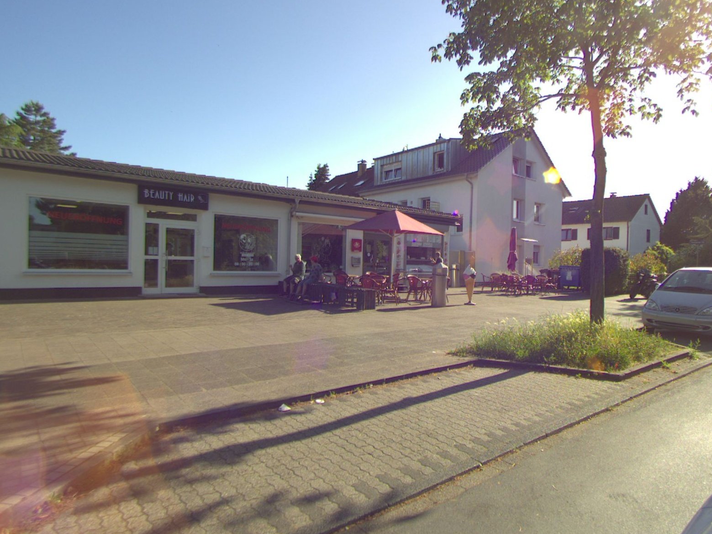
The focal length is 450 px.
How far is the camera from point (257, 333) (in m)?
8.24

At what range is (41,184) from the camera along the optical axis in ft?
38.4

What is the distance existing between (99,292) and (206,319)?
4.74m

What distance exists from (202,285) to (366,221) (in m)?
5.61

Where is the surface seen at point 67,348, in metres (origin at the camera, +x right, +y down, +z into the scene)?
(-4.13, 1.13, 6.62)

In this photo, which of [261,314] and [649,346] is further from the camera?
[261,314]

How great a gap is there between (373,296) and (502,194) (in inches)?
700

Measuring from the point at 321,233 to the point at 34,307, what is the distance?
38.0 feet

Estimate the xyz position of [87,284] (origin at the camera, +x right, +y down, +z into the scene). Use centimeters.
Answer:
(-721, 44, 1240)

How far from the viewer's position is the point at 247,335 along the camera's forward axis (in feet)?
26.1

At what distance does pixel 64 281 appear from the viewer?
39.6 ft

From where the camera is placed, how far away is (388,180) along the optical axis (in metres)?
32.7

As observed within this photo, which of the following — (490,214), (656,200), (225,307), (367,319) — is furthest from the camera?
(656,200)

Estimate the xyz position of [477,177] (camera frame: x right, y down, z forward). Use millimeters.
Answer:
(7039, -5010, 26099)

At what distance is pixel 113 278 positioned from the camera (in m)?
12.8

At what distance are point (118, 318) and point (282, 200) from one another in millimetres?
7625

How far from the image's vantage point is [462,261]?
25.2 meters

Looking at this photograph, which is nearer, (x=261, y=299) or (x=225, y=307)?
(x=225, y=307)

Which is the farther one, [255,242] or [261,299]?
[255,242]

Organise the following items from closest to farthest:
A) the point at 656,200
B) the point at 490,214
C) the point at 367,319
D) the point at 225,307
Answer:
the point at 367,319 → the point at 225,307 → the point at 490,214 → the point at 656,200

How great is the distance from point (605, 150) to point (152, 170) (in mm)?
13083

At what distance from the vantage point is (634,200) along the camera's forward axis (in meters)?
46.6

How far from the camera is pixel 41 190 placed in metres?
11.7
